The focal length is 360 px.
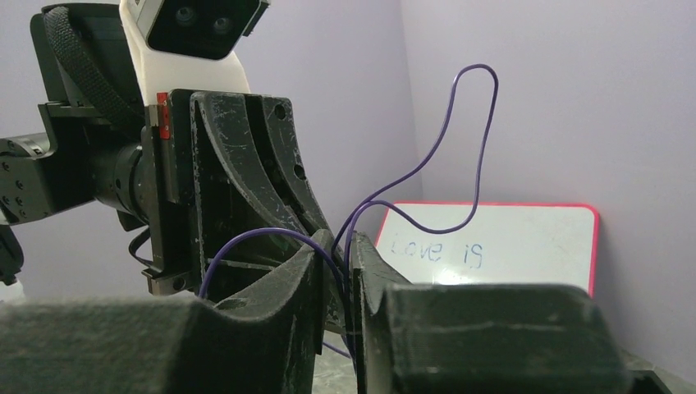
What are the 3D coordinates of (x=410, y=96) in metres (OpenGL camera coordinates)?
(0.146, 0.257, -0.923)

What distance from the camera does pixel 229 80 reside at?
0.184m

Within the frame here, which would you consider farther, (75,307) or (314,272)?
(314,272)

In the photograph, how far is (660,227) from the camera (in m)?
0.505

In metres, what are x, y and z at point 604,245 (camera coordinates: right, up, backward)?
(0.412, -0.083, -0.581)

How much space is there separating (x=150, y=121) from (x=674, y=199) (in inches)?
24.51

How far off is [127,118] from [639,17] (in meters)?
0.608

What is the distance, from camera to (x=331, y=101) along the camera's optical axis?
2.677 ft

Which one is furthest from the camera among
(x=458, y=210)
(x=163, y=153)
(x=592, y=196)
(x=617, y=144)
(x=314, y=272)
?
(x=458, y=210)

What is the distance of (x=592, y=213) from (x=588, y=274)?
10.5cm

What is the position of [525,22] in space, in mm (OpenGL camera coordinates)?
(294, 297, -606)

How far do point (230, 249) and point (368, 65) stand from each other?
759 millimetres

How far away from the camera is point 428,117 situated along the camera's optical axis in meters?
0.892

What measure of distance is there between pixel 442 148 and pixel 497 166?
6.47 inches

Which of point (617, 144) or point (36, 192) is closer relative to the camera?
point (36, 192)

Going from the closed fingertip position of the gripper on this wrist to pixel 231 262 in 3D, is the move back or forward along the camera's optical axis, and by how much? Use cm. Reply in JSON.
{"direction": "forward", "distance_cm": 1.8}

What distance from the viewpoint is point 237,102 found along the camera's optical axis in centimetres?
16.3

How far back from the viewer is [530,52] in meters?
0.612

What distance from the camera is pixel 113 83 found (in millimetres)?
200

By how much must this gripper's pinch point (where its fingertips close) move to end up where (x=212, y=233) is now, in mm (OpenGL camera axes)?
(-61, 1, -17)

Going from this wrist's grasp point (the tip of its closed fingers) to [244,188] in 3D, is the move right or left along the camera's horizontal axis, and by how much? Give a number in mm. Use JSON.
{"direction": "left", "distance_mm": 41}

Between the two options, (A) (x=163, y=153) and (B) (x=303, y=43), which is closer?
(A) (x=163, y=153)

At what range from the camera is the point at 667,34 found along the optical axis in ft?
1.476

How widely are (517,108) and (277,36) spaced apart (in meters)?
0.498

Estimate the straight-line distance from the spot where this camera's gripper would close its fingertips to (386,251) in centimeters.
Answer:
62.3

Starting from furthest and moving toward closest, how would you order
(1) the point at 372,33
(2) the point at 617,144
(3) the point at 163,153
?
1. (1) the point at 372,33
2. (2) the point at 617,144
3. (3) the point at 163,153

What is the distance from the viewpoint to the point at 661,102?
0.471m
